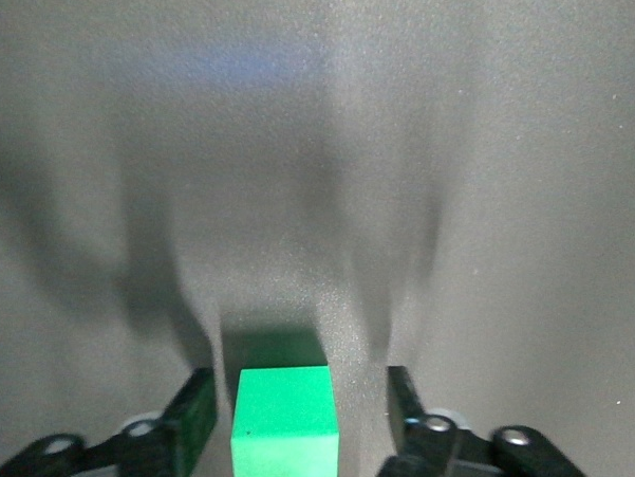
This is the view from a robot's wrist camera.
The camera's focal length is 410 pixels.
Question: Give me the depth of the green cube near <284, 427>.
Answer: Roughly 129 mm.

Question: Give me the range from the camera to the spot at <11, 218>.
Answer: Roughly 134 mm.

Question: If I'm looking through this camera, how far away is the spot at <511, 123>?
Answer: Roughly 134 mm.

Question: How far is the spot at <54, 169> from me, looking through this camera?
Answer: Roughly 129 mm.

